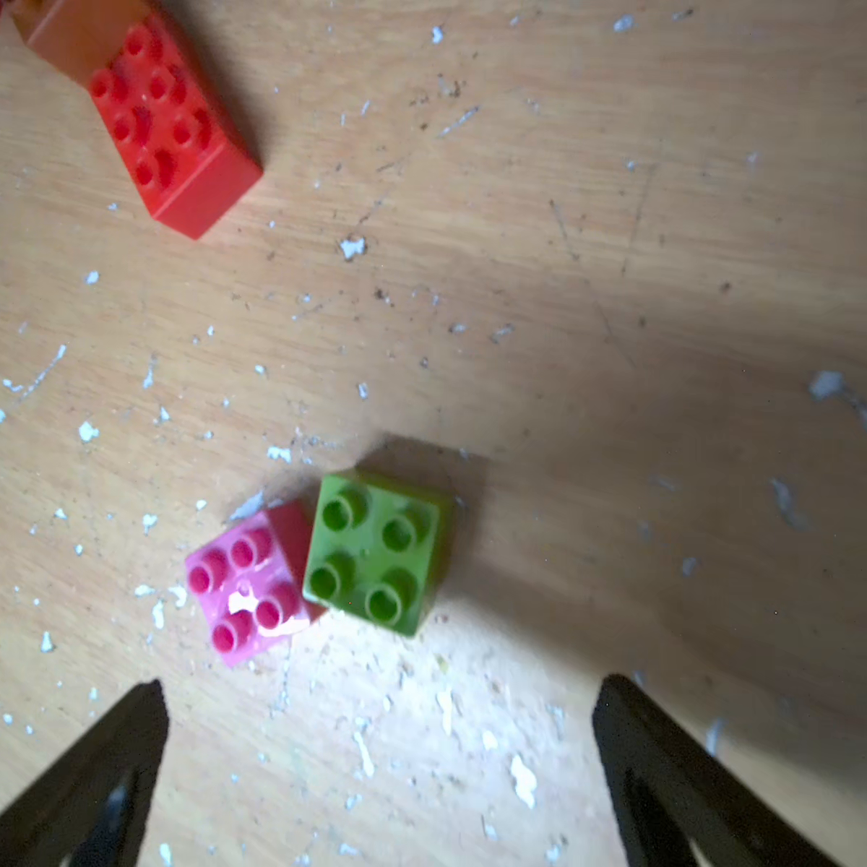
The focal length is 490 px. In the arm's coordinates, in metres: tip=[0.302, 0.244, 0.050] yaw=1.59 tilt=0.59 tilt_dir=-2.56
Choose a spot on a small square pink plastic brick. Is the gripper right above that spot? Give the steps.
Small square pink plastic brick: at (246, 573)
Going straight down, the gripper lands at: (420, 627)
Error right in the image ≈ -0.045 m
Error up in the image ≈ 0.015 m
Image right, in the arm's axes = (cos(yaw), sin(yaw)) = (cos(1.59), sin(1.59)) = (-0.019, 1.000)
Image up, in the arm's axes = (-sin(yaw), cos(yaw)) = (-1.000, -0.019)
Move = error right * image right + error up * image up = -0.045 * (-0.019, 1.000) + 0.015 * (-1.000, -0.019) = (-0.014, -0.045) m
Goal = tip + move = (0.302, 0.244) + (-0.014, -0.045) = (0.288, 0.199) m
Distance to move = sqrt((-0.014)^2 + (-0.045)^2) = 0.047 m
Lined up (within 0.02 m)? 0.047 >= 0.02, so no
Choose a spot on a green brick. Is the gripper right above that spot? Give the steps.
Green brick: at (381, 537)
Going straight down, the gripper lands at: (420, 627)
Error right in the image ≈ -0.003 m
Error up in the image ≈ 0.027 m
Image right, in the arm's axes = (cos(yaw), sin(yaw)) = (cos(1.59), sin(1.59)) = (-0.019, 1.000)
Image up, in the arm's axes = (-sin(yaw), cos(yaw)) = (-1.000, -0.019)
Move = error right * image right + error up * image up = -0.003 * (-0.019, 1.000) + 0.027 * (-1.000, -0.019) = (-0.027, -0.004) m
Goal = tip + move = (0.302, 0.244) + (-0.027, -0.004) = (0.275, 0.240) m
Distance to move = sqrt((-0.027)^2 + (-0.004)^2) = 0.027 m
Lined up (within 0.02 m)? 0.027 >= 0.02, so no
